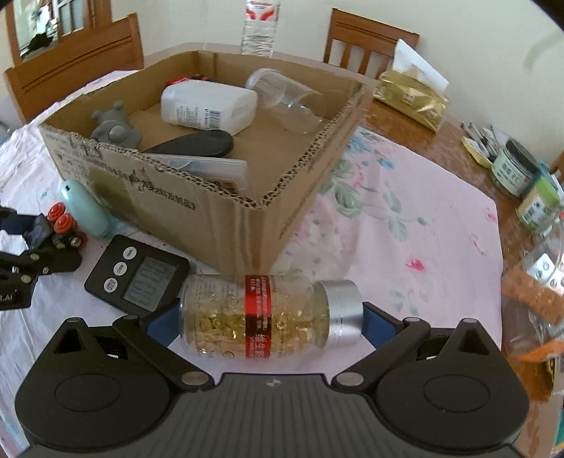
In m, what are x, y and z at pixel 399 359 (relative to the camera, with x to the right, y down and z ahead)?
(0.036, 0.033, 0.062)

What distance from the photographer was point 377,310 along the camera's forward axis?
119 mm

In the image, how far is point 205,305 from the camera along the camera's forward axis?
0.113m

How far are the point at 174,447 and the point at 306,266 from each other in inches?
6.25

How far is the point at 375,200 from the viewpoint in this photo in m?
0.233

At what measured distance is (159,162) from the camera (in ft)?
0.389

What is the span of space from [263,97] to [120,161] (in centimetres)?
18.5

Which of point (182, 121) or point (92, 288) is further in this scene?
point (182, 121)

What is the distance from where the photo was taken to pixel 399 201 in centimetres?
23.8

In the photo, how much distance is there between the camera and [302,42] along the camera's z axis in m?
0.991

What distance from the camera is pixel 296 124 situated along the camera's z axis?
0.253 metres

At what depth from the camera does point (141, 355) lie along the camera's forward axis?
0.207 ft

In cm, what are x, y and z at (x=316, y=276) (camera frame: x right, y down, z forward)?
(3.0, 2.4, 18.1)

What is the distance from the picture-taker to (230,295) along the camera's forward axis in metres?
0.117

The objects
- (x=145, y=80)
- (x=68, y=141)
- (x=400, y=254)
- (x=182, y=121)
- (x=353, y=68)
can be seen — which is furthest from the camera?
(x=353, y=68)

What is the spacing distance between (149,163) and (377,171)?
0.230 metres

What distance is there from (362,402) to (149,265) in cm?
15.9

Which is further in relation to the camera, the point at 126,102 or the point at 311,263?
the point at 126,102

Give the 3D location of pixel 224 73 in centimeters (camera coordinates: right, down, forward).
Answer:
(-6.9, -23.6, 30.7)

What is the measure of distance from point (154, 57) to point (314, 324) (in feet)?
2.285

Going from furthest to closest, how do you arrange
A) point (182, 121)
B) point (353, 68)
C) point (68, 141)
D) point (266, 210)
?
1. point (353, 68)
2. point (182, 121)
3. point (68, 141)
4. point (266, 210)

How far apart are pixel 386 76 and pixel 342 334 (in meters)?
0.447

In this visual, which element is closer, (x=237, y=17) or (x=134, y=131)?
(x=134, y=131)
